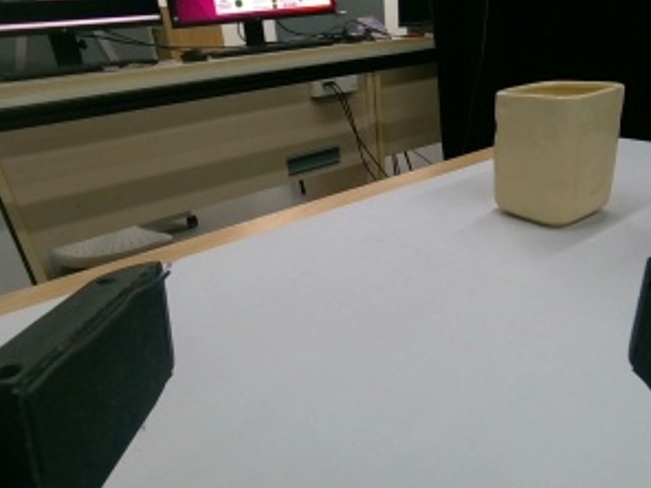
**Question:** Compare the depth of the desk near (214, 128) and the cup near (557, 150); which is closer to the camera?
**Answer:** The cup sits closer.

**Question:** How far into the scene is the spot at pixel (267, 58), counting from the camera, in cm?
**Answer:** The spot at pixel (267, 58) sits about 143.9cm away.

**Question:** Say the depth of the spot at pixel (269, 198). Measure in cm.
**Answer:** I'd estimate 248.6cm.

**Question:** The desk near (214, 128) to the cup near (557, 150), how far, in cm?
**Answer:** Somewhere around 123.5cm.

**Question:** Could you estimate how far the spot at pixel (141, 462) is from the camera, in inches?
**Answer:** About 8.6in from the camera.

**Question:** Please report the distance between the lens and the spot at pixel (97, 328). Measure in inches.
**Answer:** It's 2.7in away.

